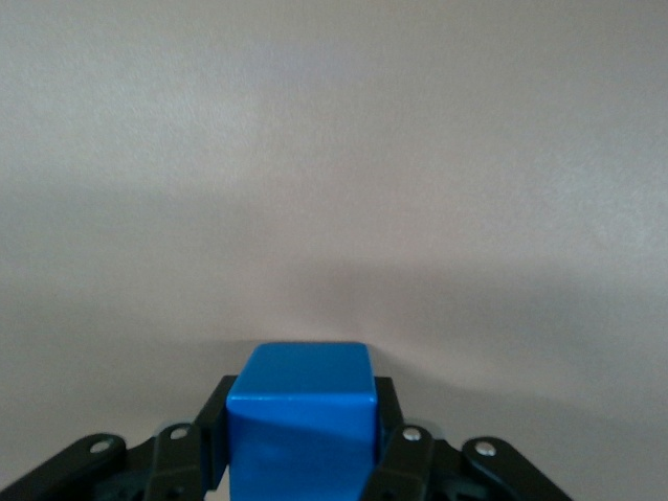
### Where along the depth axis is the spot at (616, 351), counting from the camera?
~17.2 cm.

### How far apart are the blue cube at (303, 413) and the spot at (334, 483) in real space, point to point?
~2.6 cm.

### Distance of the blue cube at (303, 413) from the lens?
~12.4 cm.

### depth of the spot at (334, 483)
~12.7 cm.

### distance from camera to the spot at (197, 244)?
~17.6 cm.

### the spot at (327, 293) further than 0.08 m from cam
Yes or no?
Yes.

